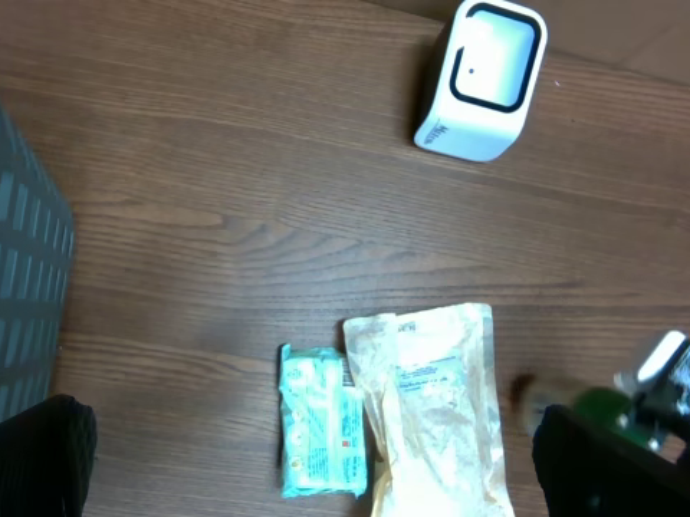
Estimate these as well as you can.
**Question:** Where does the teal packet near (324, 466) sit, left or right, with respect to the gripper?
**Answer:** right

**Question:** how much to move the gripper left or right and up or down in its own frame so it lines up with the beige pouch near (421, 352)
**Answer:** right: 3.9 in; down: 7.5 in

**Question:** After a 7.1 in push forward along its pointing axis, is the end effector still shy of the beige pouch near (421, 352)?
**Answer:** yep

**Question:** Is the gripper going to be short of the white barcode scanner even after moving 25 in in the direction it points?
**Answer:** nope

